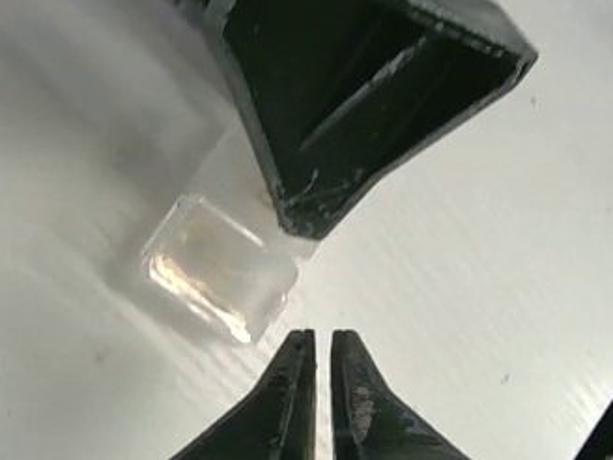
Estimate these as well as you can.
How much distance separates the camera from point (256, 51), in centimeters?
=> Point (256, 51) sits about 14.6 centimeters away.
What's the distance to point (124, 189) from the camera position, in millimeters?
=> Somewhere near 211 millimeters.
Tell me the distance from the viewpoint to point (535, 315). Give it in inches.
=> Close to 10.5 inches.
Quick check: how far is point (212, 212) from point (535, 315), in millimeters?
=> 127 millimeters
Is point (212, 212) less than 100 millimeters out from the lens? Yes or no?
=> No.
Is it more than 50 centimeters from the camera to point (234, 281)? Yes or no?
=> No.
